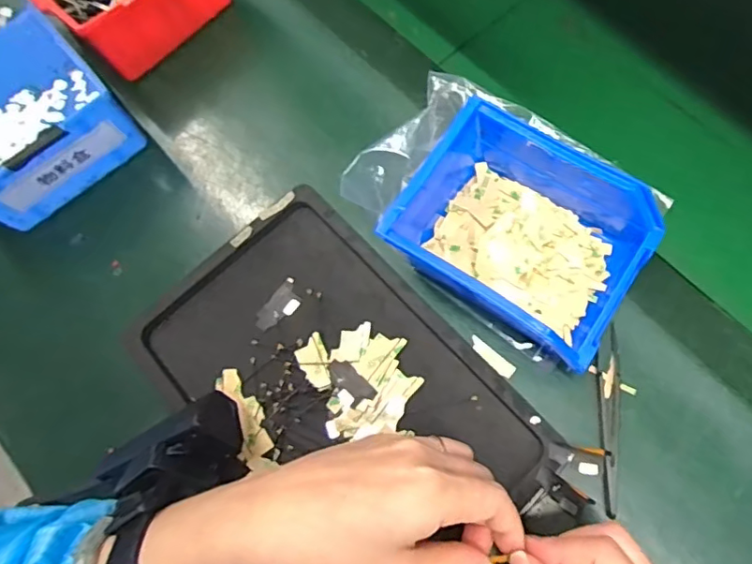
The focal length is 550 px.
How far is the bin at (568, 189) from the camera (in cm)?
33.7
